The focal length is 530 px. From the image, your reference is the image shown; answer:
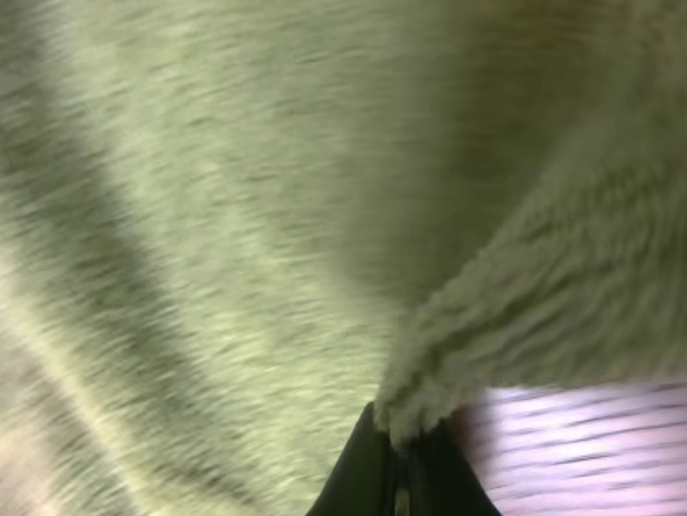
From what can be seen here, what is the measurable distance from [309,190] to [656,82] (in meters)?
0.06

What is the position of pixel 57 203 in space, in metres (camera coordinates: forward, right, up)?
(0.140, -0.072, 0.014)

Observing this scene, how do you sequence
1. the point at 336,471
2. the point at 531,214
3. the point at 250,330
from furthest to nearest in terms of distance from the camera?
the point at 250,330, the point at 531,214, the point at 336,471

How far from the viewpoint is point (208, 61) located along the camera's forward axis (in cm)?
10.6

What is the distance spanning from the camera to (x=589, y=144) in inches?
3.30

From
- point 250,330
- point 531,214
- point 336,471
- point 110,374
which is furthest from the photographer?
point 110,374

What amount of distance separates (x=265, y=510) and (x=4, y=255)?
100 mm

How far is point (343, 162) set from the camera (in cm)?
10.0

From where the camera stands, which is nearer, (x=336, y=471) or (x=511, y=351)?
(x=336, y=471)

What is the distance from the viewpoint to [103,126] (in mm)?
125

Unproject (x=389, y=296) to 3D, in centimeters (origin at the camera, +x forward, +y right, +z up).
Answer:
(10.6, 0.9, -0.8)

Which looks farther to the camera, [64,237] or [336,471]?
[64,237]

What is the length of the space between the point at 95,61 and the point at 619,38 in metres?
0.11

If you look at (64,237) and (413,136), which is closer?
(413,136)

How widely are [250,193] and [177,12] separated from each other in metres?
0.04

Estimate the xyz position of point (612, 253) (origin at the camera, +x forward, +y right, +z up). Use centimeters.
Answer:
(8.6, 4.6, 0.1)

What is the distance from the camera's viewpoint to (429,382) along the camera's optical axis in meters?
0.10

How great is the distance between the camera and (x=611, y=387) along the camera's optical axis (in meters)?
0.09

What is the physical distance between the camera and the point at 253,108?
0.10 meters

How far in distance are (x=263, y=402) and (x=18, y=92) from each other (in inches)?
3.74

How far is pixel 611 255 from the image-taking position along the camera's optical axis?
8.6 cm

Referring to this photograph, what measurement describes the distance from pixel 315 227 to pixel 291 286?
0.61 inches

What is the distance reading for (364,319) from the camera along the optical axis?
0.11 meters
